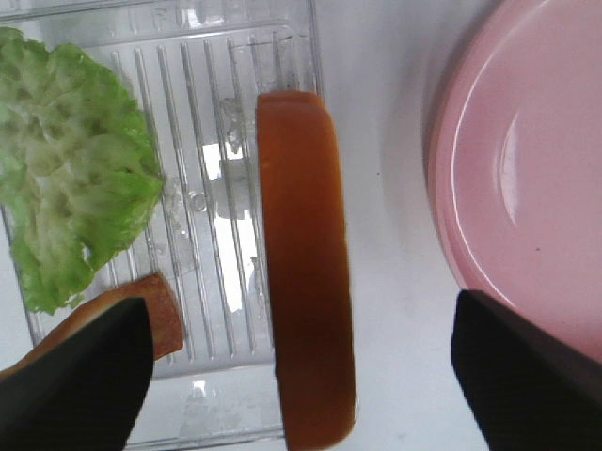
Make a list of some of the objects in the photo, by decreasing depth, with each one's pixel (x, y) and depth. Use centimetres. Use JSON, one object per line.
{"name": "pink plate", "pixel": [515, 158], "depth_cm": 23.4}
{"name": "clear plastic tray", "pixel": [198, 69], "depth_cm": 22.7}
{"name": "green lettuce leaf", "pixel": [80, 178], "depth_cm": 21.4}

